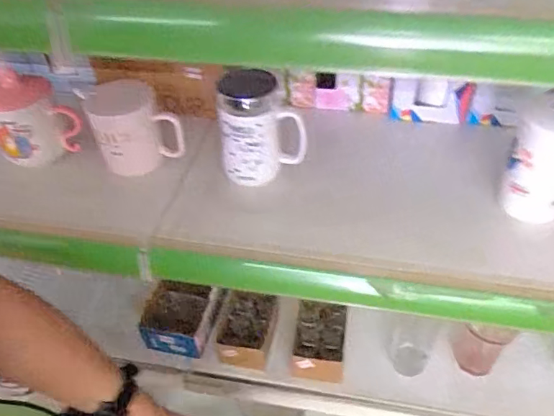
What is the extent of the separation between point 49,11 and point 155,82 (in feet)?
1.251

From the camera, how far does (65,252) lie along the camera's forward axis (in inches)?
23.87

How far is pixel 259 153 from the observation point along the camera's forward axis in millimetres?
606

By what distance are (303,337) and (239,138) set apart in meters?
0.353

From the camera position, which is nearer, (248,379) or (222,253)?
(222,253)

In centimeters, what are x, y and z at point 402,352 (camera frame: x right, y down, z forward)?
(18.7, 21.5, 74.7)

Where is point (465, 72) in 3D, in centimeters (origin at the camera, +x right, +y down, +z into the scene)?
(12.5, -9.0, 33.2)

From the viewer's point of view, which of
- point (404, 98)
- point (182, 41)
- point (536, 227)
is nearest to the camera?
point (182, 41)

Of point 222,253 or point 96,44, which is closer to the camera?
point 96,44

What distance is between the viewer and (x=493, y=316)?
514 mm

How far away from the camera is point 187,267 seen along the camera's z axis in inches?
22.68

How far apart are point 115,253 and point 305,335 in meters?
0.338

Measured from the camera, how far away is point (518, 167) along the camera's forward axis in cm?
55.2

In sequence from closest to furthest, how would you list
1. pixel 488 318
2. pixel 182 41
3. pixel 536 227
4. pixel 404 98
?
pixel 182 41
pixel 488 318
pixel 536 227
pixel 404 98

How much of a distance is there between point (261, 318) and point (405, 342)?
8.70 inches

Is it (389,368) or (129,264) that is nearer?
(129,264)

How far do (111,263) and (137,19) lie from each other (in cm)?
32.0

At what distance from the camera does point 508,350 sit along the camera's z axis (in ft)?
2.475

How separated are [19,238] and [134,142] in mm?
182

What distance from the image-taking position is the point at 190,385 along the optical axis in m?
0.767

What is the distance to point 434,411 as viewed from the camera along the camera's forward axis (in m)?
0.717

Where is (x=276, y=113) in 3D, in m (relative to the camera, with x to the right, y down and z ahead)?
(0.000, -0.110, 0.582)

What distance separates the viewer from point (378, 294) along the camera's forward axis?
0.537 m
